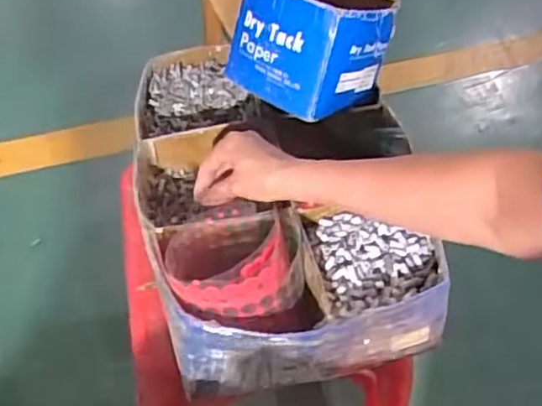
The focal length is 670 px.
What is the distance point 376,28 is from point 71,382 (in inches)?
33.24

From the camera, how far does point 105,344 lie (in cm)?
120.9

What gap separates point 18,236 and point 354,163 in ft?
3.186

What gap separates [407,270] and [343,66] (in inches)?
8.20

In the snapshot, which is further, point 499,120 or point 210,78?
point 499,120

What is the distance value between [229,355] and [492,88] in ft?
3.971

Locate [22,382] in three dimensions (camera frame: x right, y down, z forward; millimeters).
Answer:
(-418, 302, 1182)

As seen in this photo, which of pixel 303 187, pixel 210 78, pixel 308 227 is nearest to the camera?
pixel 303 187

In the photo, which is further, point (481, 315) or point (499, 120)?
point (499, 120)

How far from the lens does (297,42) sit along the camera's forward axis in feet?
2.096

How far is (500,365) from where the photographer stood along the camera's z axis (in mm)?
1063

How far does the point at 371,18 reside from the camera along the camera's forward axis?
63.6 centimetres

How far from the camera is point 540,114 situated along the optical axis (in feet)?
4.976

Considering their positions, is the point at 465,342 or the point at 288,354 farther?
the point at 465,342

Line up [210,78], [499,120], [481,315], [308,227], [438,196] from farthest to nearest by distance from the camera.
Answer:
[499,120] > [481,315] > [210,78] > [308,227] > [438,196]

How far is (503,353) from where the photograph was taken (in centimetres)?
105.9

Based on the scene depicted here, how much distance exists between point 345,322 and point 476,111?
1.081 m

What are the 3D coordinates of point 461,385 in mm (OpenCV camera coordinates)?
(306, 293, 1068)

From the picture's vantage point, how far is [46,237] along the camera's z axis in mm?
1351

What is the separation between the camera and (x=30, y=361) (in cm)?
119.8

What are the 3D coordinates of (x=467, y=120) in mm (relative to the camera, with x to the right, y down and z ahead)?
(451, -190, 1497)

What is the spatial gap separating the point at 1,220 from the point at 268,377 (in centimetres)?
91.2

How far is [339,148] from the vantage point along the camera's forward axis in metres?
0.734
